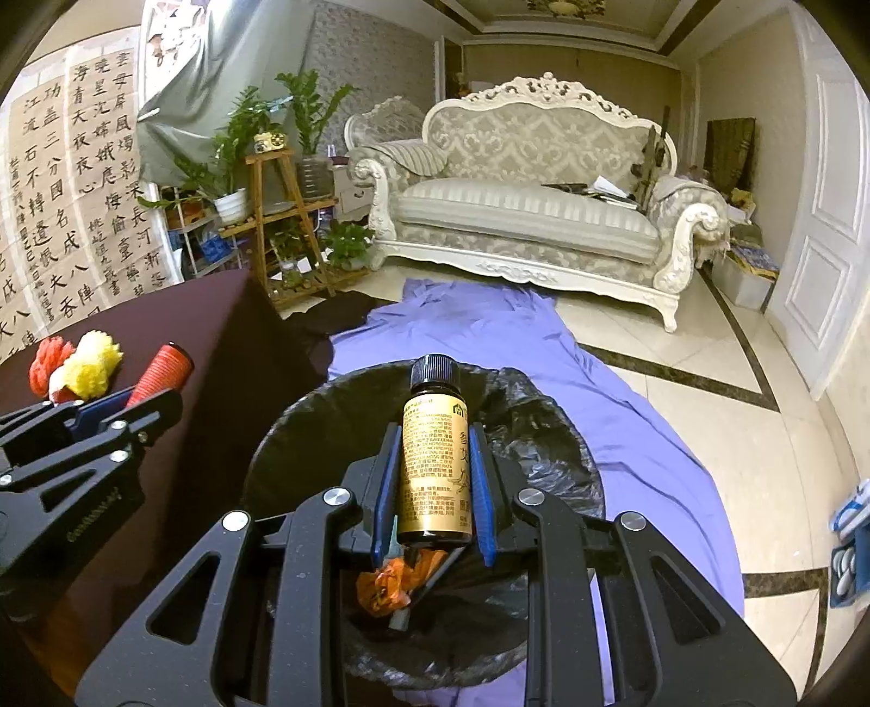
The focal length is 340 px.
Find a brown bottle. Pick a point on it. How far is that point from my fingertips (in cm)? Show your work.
Where the fingertips would meet: pixel (439, 445), depth ~ 12.9 cm
Brown bottle: pixel (436, 482), depth ~ 9.6 cm
Forward = object depth - fingertip depth = 9.6 - 12.9 = -3.3 cm
Right of the fingertips ~ -0.1 cm
Down from the fingertips ~ 0.3 cm
Straight-line distance = sqrt(forward**2 + right**2 + down**2) = sqrt((-3.3)**2 + (-0.1)**2 + 0.3**2) = 3.3 cm
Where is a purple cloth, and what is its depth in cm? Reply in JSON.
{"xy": [482, 325], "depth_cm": 134.9}
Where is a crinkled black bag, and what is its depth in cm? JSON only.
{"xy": [466, 634], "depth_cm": 17.7}
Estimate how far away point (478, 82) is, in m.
3.949
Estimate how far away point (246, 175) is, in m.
1.159
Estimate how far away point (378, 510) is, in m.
0.076
